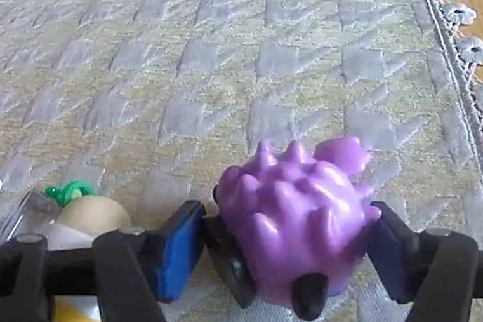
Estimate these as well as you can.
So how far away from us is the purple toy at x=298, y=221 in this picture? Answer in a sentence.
The purple toy at x=298, y=221 lies at roughly 11.5 centimetres from the camera.
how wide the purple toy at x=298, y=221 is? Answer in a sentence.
The purple toy at x=298, y=221 has a width of 3.8 centimetres.
